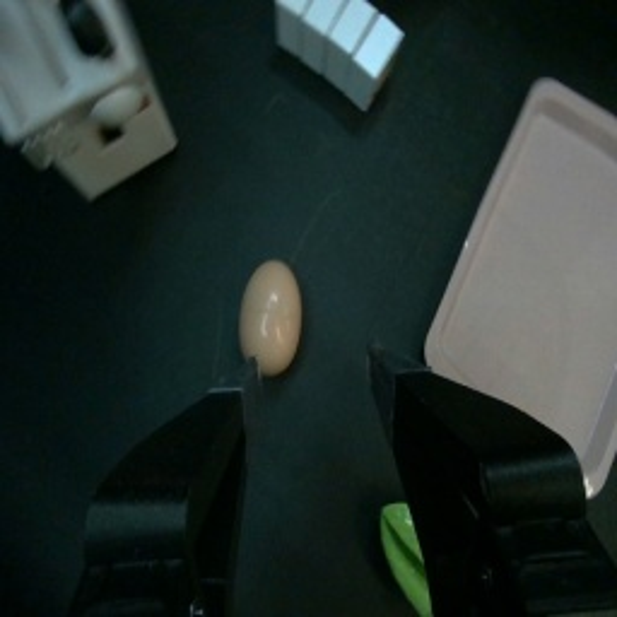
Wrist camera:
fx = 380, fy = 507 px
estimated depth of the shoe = Not in view.
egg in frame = Yes.
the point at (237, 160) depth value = 291 mm.
